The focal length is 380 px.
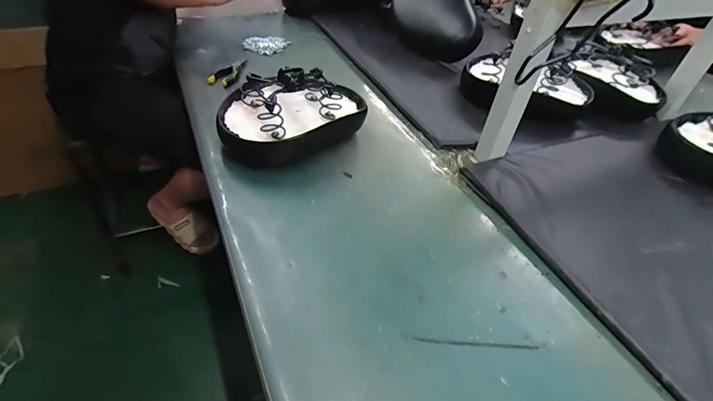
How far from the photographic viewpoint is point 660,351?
460 millimetres

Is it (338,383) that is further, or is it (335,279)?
(335,279)

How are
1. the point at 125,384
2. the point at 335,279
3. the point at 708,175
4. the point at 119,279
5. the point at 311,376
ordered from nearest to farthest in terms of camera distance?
the point at 311,376, the point at 335,279, the point at 708,175, the point at 125,384, the point at 119,279

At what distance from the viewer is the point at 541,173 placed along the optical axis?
27.50 inches

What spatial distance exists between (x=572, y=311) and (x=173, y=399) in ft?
3.30

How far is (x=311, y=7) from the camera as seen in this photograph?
119.0 cm

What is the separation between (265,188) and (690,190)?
2.561ft

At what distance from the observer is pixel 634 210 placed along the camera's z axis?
631mm

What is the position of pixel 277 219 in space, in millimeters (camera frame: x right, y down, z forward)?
(-126, 31, 597)

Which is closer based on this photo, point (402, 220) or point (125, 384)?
point (402, 220)

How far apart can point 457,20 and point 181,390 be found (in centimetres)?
122.6

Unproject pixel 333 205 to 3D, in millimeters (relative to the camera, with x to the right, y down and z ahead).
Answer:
(-38, 9, 625)

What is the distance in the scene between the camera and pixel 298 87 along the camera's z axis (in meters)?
0.66

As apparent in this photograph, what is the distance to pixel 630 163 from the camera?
746 mm

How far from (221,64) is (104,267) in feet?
2.78

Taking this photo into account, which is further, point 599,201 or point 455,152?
point 455,152

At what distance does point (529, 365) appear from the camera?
454 millimetres

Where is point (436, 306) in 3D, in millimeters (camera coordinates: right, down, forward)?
(106, 140, 500)

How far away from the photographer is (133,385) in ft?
3.32

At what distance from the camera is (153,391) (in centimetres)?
101.3

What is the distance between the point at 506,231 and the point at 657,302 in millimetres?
212

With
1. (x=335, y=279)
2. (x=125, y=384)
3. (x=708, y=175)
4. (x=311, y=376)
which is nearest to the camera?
(x=311, y=376)

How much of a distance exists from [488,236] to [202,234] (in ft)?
3.16
